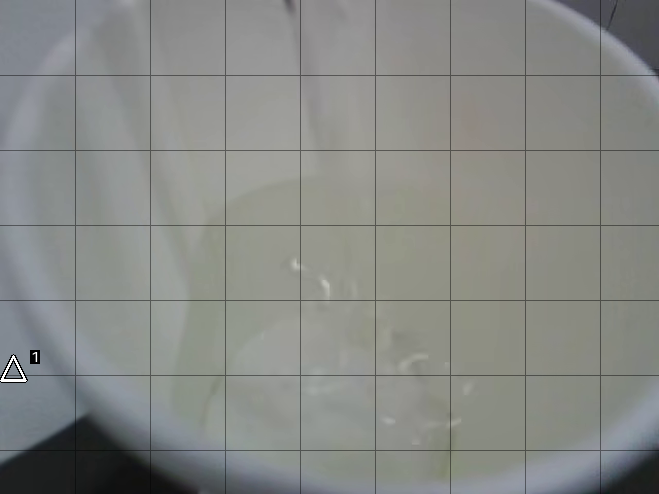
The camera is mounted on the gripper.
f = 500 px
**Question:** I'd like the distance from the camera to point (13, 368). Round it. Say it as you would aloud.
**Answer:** twenty-nine centimetres

